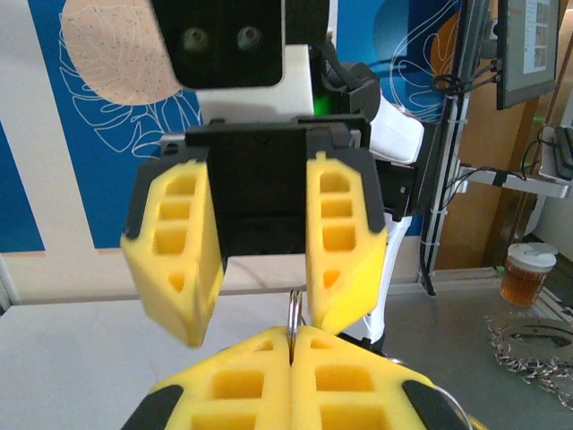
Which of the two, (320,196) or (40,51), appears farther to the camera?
(40,51)

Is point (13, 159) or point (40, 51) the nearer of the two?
point (40, 51)

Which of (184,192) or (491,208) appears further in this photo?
(491,208)

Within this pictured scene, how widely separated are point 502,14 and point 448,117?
23.1 cm

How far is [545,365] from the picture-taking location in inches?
24.62

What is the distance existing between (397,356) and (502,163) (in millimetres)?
676

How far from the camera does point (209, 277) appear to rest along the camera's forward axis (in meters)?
0.123

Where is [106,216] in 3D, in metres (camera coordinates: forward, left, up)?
(0.780, 0.401, -0.004)

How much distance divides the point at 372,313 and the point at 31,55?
740 millimetres

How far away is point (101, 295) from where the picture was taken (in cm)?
86.2

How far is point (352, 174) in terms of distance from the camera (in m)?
0.129

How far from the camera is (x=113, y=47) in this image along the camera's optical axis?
2.092 ft

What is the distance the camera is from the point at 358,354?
2.94 inches

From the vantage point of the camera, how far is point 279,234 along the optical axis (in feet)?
0.568

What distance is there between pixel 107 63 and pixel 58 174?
0.260 meters

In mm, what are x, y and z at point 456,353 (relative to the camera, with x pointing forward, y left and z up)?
(689, -333, -274)

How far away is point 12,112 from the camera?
676 mm

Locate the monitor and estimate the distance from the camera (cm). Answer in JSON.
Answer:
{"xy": [535, 41], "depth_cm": 61.0}
